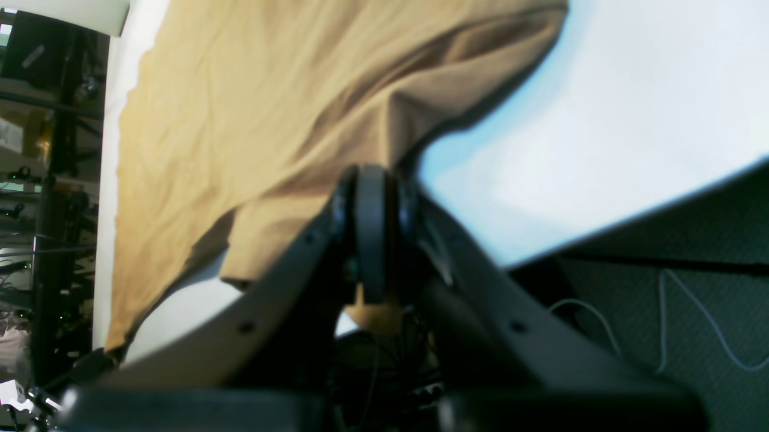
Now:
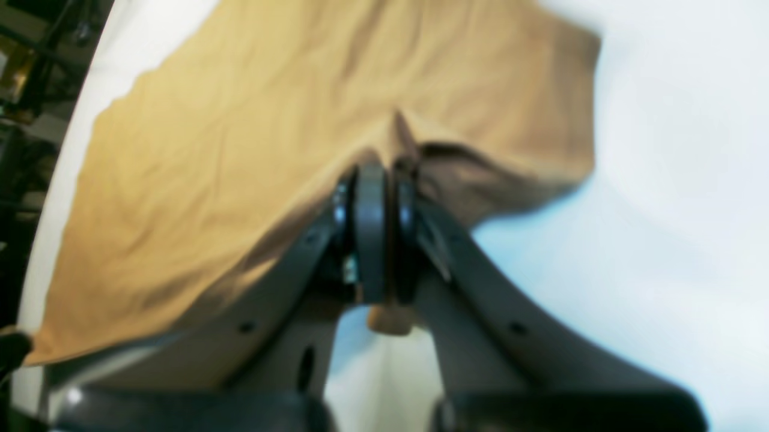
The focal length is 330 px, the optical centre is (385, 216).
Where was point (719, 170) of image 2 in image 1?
out of view
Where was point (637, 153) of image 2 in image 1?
out of view
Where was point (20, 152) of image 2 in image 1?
[64, 205]
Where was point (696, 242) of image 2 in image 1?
out of view
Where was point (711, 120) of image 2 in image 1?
out of view
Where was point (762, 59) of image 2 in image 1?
out of view
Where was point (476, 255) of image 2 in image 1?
on the gripper
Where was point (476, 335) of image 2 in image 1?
on the gripper
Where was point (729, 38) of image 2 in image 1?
out of view
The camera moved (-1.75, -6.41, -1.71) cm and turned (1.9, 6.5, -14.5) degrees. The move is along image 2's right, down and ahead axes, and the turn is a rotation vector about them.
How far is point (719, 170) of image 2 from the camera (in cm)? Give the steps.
Match in image 1: out of view, so can't triangulate
Estimated depth ~ 11.4 cm
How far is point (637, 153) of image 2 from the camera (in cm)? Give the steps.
Match in image 1: out of view, so can't triangulate
Estimated depth ~ 12.9 cm
